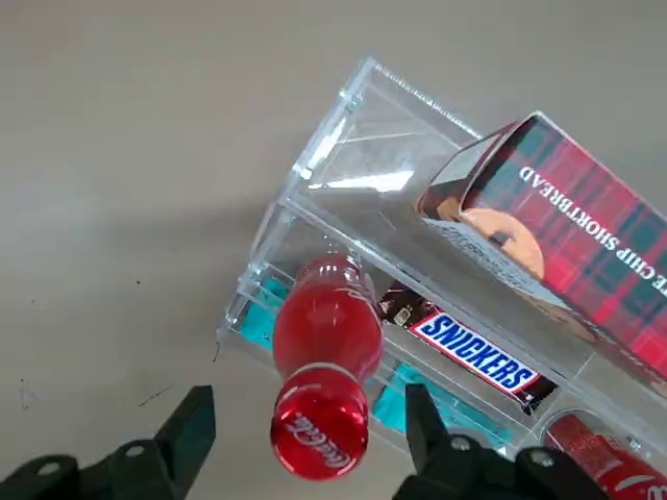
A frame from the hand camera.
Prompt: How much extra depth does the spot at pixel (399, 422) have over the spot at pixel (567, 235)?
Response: about 228 mm

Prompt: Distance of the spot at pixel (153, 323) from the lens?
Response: about 377 mm

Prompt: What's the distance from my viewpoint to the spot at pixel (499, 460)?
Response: about 103 mm

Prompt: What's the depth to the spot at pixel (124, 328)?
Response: about 379 mm

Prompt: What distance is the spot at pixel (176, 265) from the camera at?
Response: about 368 mm

